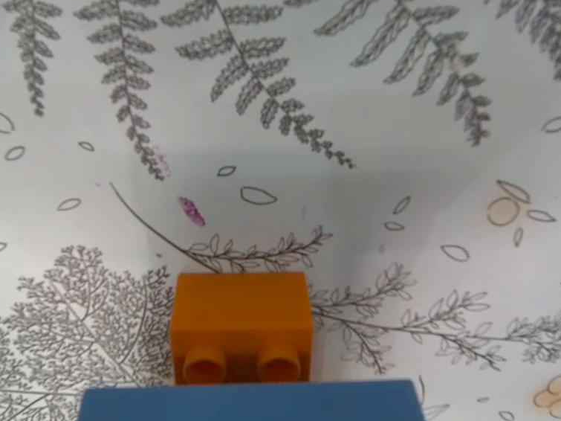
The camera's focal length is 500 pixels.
Operator: Camera-to-point at [129, 309] range (millimeters)? Number only.
Robot: 127
Operator: What's the distance from my viewpoint to the point at [435, 292] (millimeters)? Number only.
Robot: 132
Operator: Would you say the point at [460, 388] sits under 200 mm away from the camera?
Robot: yes
Operator: Compute the depth of the point at [461, 399] in camera coordinates. (Unit: millimeters) Number only.
Robot: 151
Operator: what depth is the point at [251, 77] at
(Unit: millimeters) Number only.
Robot: 102
